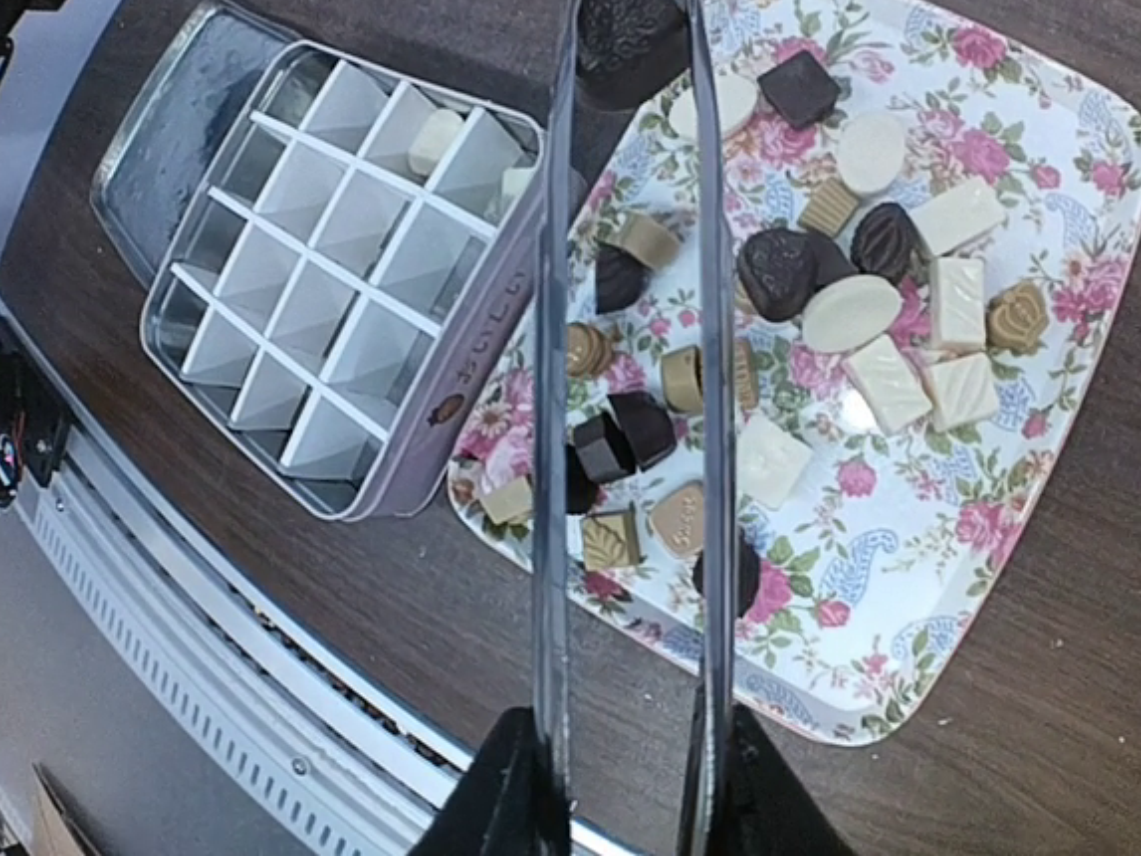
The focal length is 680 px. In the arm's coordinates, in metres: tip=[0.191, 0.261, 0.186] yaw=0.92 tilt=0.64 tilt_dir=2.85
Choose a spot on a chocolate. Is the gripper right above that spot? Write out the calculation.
Chocolate: pixel (799, 88)
Going straight down, the gripper lands at: (738, 585)
Error right in the image ≈ 0.039 m
Error up in the image ≈ 0.197 m
Image right, in the arm's axes = (cos(yaw), sin(yaw)) = (cos(0.92), sin(0.92)) = (0.606, 0.796)
Image up, in the arm's axes = (-sin(yaw), cos(yaw)) = (-0.796, 0.606)
Move = error right × image right + error up × image up = 0.039 × (0.606, 0.796) + 0.197 × (-0.796, 0.606) = (-0.133, 0.150) m
New position = tip + move = (0.191, 0.261) + (-0.133, 0.150) = (0.058, 0.411) m
Length of the move = √((-0.133)² + 0.150²) = 0.200 m
Lined up (within 0.02 m)? 0.200 ≥ 0.02, so no
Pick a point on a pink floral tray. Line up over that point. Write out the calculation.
Pink floral tray: pixel (897, 532)
Going straight down, the gripper lands at: (738, 585)
Error right in the image ≈ 0.062 m
Error up in the image ≈ 0.017 m
Image right, in the arm's axes = (cos(yaw), sin(yaw)) = (cos(0.92), sin(0.92)) = (0.606, 0.796)
Image up, in the arm's axes = (-sin(yaw), cos(yaw)) = (-0.796, 0.606)
Move = error right × image right + error up × image up = 0.062 × (0.606, 0.796) + 0.017 × (-0.796, 0.606) = (0.024, 0.060) m
New position = tip + move = (0.191, 0.261) + (0.024, 0.060) = (0.215, 0.321) m
Length of the move = √(0.024² + 0.060²) = 0.065 m
Lined up to begin with (within 0.02 m)? 0.065 ≥ 0.02, so no
